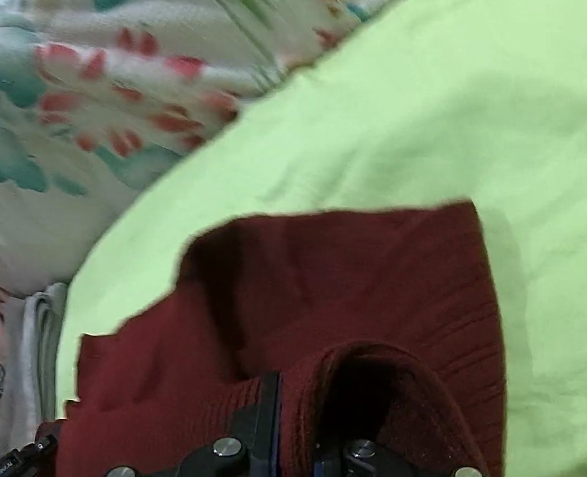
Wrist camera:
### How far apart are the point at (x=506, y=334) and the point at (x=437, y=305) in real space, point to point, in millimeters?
29

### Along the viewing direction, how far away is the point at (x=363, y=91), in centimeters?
20.4

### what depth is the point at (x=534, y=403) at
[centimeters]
8.0

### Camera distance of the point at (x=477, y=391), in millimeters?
94

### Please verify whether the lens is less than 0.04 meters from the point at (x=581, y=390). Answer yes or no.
No

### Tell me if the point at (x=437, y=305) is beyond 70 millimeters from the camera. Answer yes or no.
Yes

